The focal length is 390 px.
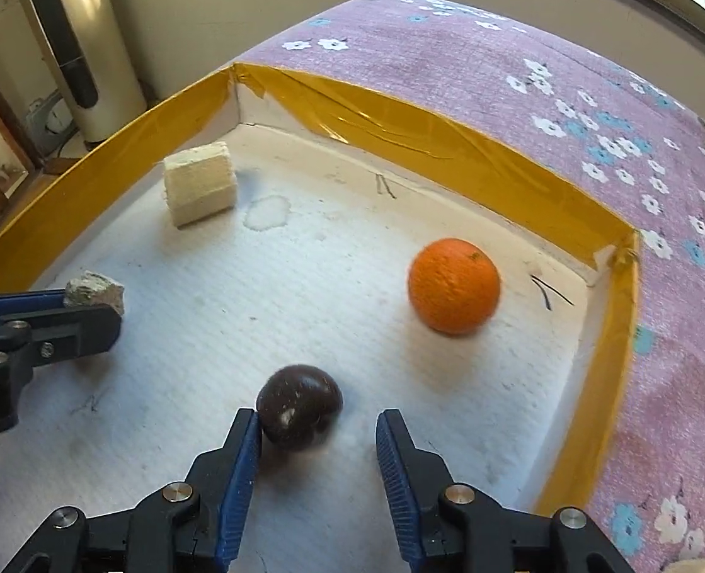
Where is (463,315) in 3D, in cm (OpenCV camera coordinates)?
(3.9, 1.0, 13.2)

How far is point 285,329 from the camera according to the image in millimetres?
146

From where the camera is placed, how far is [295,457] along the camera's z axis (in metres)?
0.120

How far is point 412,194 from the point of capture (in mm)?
187

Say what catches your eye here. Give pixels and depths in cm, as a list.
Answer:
- purple flowered cloth (445, 45): 29.5 cm
- yellow-rimmed tray (445, 146): 16.9 cm

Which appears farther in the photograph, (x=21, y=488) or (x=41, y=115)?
(x=41, y=115)

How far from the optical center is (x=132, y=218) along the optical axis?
0.174 m

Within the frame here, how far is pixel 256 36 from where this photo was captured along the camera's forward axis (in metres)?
1.208

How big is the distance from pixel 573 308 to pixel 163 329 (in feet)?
0.585

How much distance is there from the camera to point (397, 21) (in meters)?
0.331

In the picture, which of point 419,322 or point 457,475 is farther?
point 419,322

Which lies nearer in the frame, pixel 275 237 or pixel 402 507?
pixel 402 507

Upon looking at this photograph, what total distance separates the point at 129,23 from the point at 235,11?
643 millimetres

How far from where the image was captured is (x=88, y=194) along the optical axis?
0.153 metres

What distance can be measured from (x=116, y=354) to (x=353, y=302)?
0.100m

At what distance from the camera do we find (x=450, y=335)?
147 millimetres

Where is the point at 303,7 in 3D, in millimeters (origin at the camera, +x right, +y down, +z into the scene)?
(-133, -944, 1048)

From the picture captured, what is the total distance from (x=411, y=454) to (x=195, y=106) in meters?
0.198
